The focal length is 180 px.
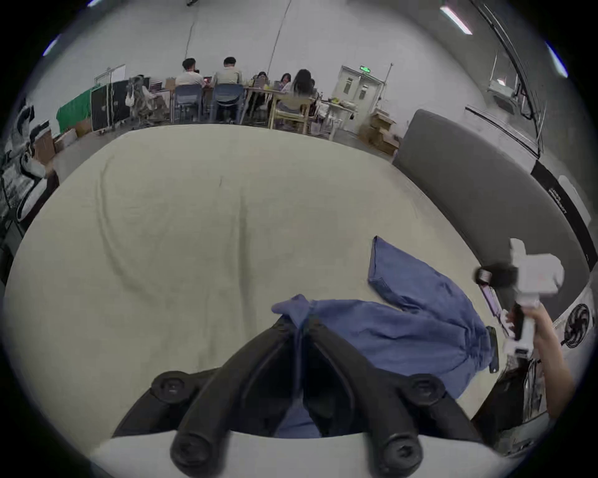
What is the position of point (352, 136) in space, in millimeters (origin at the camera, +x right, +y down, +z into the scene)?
(1676, -3263, 4815)

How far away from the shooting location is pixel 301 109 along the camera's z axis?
2361mm

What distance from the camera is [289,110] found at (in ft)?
7.383

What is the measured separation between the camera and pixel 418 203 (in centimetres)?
72.2

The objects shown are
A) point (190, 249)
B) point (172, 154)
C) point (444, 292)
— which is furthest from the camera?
point (172, 154)

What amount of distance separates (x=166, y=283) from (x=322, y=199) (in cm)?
42.9

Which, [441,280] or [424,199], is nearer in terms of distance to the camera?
[441,280]

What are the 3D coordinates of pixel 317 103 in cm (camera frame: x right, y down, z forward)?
(41.1, -312.6, 325.3)

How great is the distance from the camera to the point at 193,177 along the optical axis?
0.424 meters

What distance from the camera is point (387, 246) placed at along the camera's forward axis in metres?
0.411

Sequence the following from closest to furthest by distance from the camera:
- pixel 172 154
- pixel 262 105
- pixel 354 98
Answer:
1. pixel 172 154
2. pixel 262 105
3. pixel 354 98

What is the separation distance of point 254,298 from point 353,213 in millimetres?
362

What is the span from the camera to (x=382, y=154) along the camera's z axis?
4.102 meters

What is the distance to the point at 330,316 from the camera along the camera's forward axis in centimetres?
18.8

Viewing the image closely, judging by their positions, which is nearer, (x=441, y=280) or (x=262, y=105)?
(x=441, y=280)

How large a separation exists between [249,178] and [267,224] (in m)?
0.199

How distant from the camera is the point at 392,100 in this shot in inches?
173.00

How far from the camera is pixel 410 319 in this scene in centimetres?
19.5

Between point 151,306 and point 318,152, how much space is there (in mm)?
872

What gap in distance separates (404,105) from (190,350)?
306.43 inches

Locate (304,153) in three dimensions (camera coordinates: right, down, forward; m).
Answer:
(0.025, -0.390, 0.742)

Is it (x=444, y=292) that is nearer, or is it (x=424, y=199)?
(x=444, y=292)

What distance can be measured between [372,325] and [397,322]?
0.039 meters
